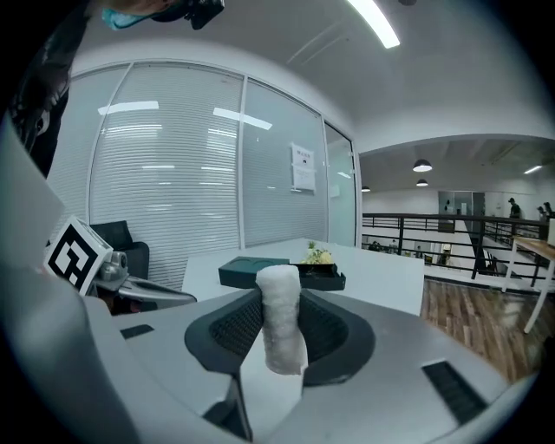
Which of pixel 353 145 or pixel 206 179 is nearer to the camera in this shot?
pixel 206 179

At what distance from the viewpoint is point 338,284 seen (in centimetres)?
39.2

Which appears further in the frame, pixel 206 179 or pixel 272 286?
pixel 206 179

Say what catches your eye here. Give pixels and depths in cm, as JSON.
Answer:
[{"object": "notice", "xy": [302, 167], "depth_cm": 132.1}]

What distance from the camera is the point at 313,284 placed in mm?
398

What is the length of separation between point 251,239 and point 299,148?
3.513 ft

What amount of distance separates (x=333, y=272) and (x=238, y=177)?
90.2cm

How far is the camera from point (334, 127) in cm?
175.5

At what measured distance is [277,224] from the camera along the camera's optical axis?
3.937ft

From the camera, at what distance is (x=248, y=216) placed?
103.6 centimetres

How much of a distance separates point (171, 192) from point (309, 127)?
1.617m

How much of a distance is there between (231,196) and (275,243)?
52.1 cm

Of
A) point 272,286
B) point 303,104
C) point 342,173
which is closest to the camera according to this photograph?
point 272,286

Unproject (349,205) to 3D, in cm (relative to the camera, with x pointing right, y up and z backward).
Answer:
(120.2, 30.6, -206.6)

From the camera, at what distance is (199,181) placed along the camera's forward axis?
2.658ft

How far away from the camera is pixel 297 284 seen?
10.0 centimetres

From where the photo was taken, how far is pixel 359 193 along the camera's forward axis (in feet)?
7.082

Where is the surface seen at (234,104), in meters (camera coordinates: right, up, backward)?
(-0.391, 1.045, -0.879)
